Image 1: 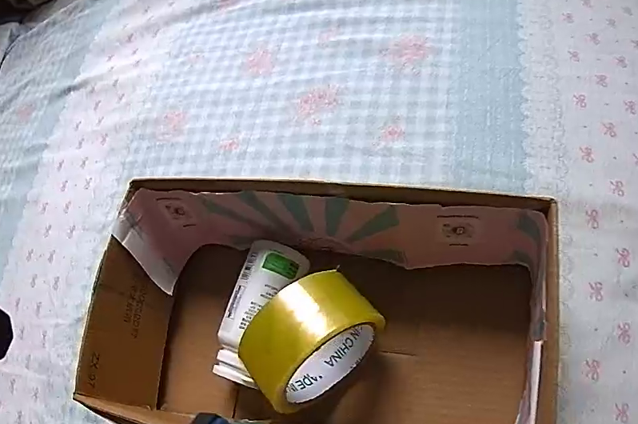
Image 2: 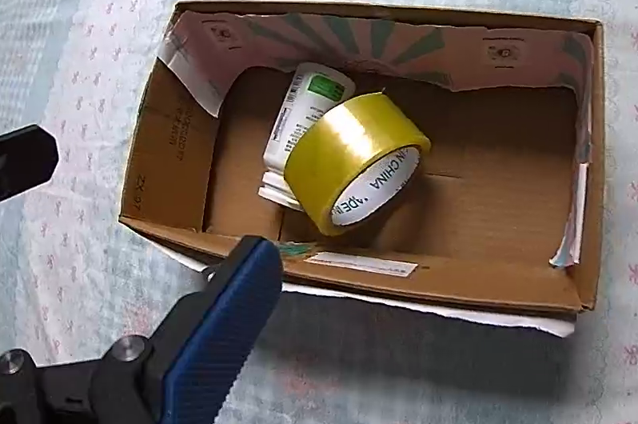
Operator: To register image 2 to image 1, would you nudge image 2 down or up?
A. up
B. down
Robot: B. down
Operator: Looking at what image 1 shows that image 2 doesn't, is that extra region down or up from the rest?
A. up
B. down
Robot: A. up
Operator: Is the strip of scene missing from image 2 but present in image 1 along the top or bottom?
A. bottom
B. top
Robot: B. top
